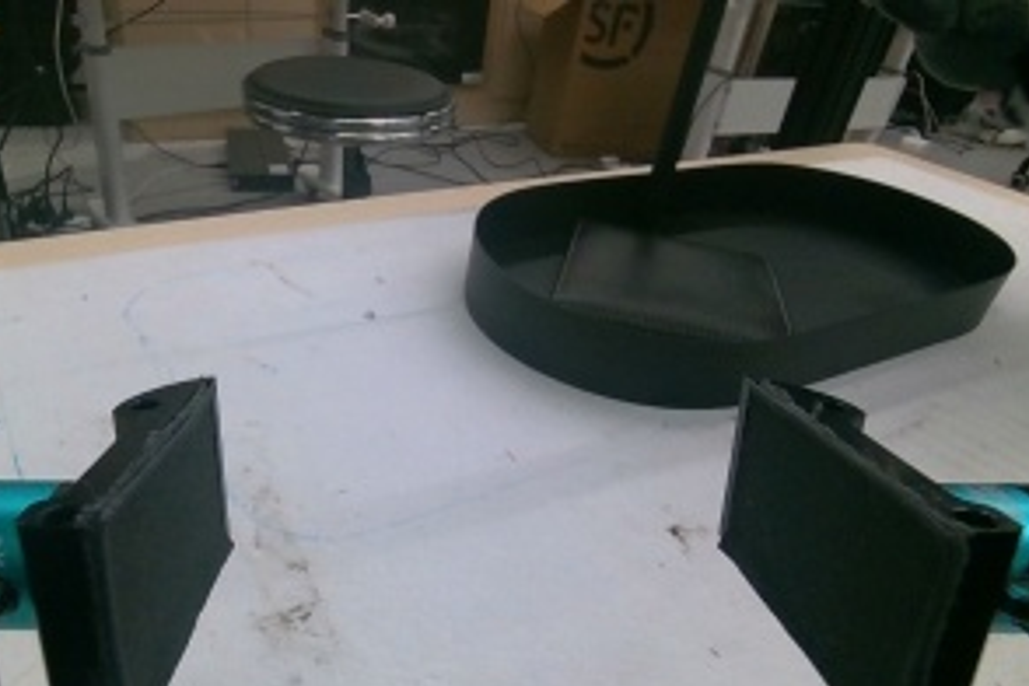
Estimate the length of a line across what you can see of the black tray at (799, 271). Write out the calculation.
Physical size ≈ 24.4 cm
Edges: (467, 285), (999, 285)
Apparent size = 999 - 467 = 532 px
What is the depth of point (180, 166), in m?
2.188
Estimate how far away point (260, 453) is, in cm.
24.7
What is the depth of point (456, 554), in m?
0.219
